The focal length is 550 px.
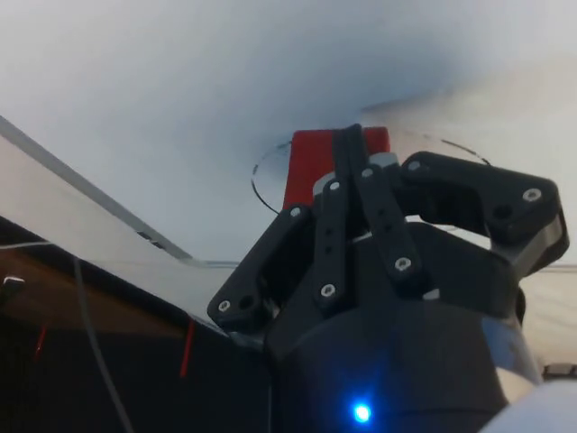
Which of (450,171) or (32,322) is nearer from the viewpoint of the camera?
(450,171)

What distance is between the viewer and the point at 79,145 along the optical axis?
1.097ft

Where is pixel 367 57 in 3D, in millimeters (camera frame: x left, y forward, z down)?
(-32, 226, -69)

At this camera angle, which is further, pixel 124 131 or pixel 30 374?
pixel 30 374

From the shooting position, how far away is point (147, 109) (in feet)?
0.937

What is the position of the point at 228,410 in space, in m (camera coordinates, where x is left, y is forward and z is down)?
(0.124, 1.108, 0.371)

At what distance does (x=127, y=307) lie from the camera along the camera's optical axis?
1.016m

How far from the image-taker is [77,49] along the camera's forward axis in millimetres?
248

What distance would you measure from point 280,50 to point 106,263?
1.477ft

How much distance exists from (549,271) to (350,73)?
298 mm

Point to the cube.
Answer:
[312,161]

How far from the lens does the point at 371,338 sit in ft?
0.382

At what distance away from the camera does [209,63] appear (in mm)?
244

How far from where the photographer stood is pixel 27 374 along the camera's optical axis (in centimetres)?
130.5

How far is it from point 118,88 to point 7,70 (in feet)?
0.180

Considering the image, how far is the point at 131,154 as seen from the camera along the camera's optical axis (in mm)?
336

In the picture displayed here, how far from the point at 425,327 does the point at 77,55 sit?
0.210 metres

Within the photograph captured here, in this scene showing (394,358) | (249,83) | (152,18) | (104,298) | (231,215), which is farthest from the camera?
(104,298)
